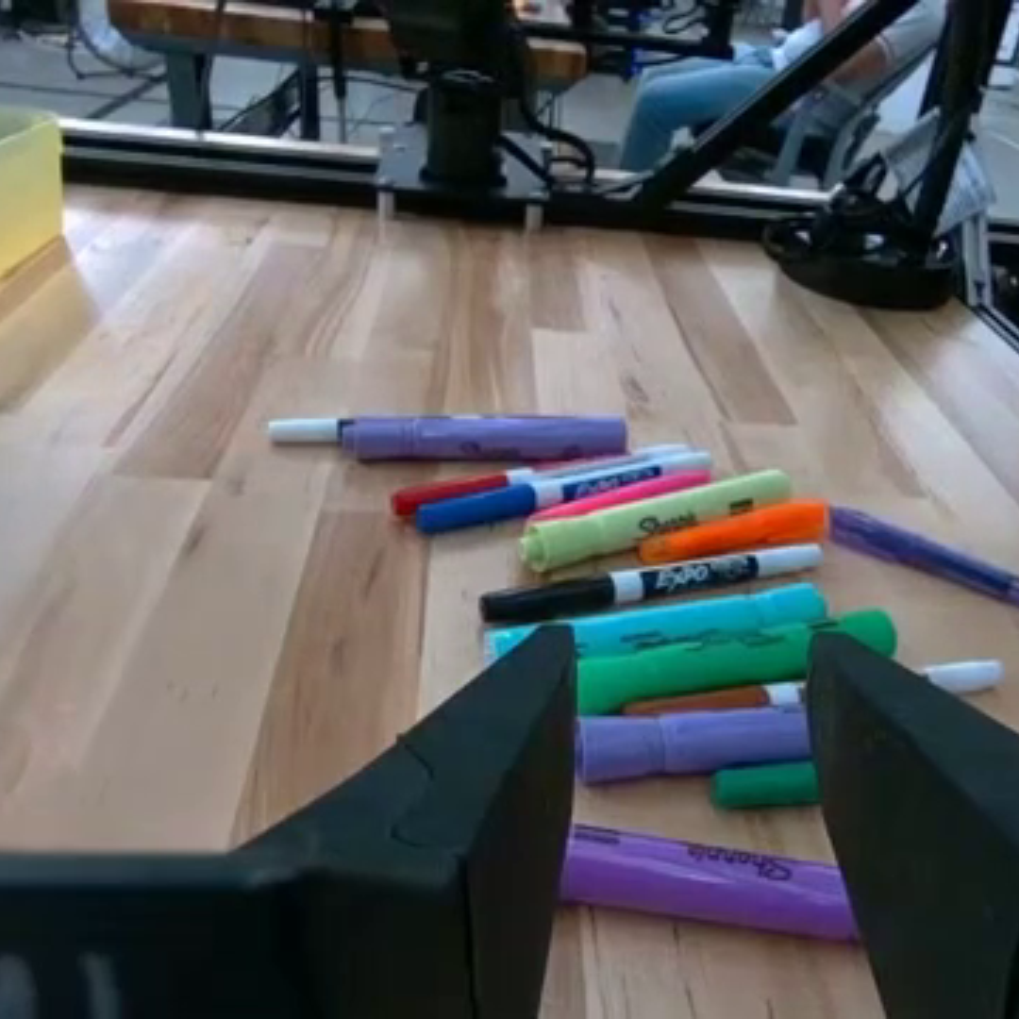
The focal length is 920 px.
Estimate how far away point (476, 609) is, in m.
0.326
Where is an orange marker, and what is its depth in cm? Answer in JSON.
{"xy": [793, 522], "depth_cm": 38.2}
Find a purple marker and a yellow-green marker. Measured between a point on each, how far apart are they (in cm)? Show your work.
Purple marker: at (629, 873), depth: about 22.9 cm
Yellow-green marker: at (559, 542), depth: about 34.5 cm
Difference in the image plane: about 8.4 cm
Depth difference = 34.5 - 22.9 = 11.6 cm
Total distance = sqrt(difference in the image plane^2 + depth difference^2) = sqrt(8.4^2 + 11.6^2) = 14.3 cm
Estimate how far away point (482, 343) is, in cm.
51.5
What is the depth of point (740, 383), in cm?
51.4
